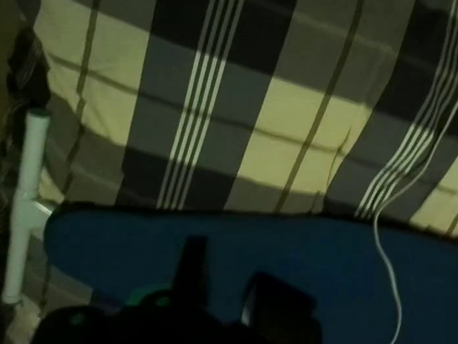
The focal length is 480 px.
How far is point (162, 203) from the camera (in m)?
0.697
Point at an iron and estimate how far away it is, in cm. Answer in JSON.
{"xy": [286, 320], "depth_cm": 69.7}
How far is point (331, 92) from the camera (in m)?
0.619
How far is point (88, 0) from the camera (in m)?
0.578
